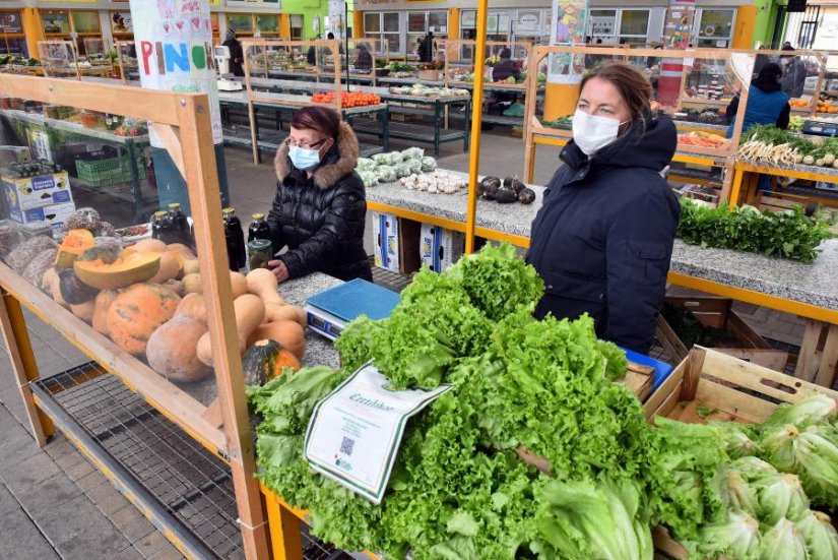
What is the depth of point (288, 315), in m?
2.174
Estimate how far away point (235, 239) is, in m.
2.814
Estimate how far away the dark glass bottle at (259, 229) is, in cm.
299.8
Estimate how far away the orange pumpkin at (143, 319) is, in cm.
183.2
